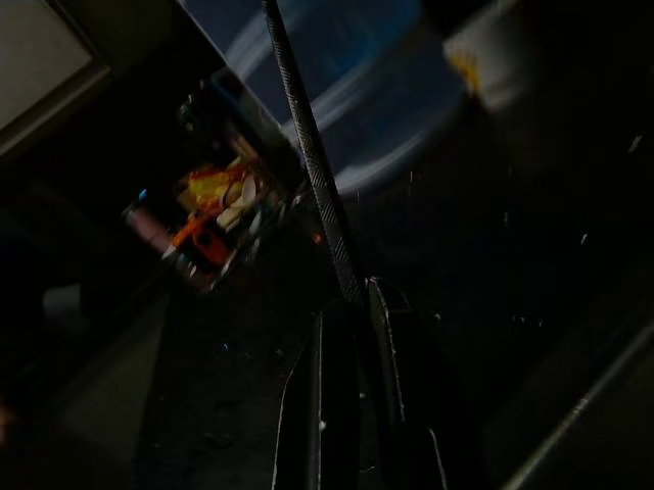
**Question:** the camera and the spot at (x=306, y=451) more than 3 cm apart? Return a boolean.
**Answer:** True

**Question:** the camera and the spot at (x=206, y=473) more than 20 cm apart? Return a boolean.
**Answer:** True

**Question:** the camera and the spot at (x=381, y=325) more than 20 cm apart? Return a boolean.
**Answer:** False

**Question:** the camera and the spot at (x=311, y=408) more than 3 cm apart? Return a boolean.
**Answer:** True

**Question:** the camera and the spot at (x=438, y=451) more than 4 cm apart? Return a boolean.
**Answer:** True

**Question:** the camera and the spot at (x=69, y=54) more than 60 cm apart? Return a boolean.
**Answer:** True

